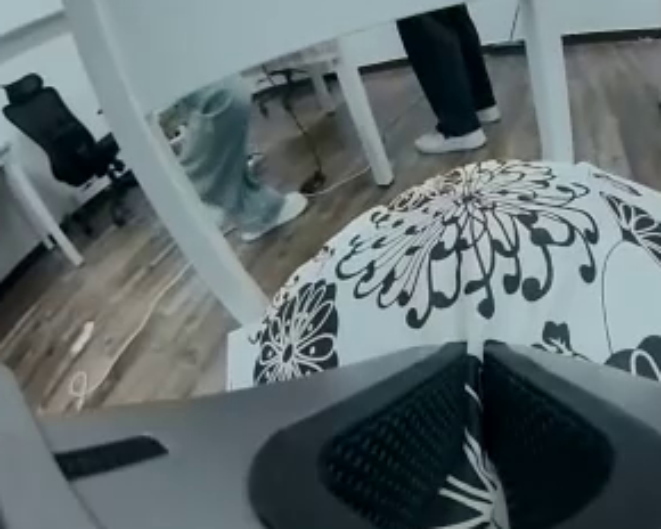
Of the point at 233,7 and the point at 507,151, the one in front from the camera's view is the point at 233,7.
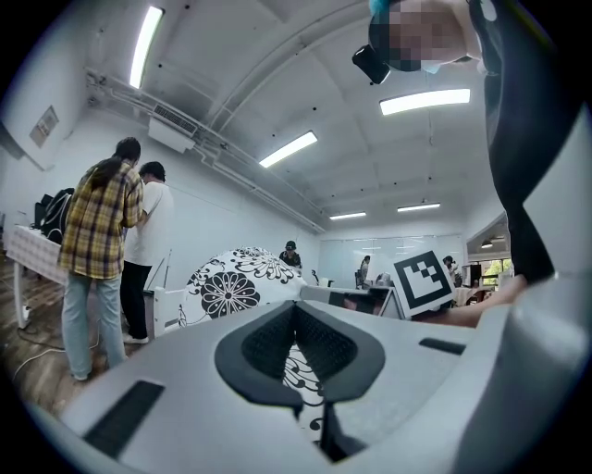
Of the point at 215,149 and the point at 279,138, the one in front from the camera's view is the point at 215,149.
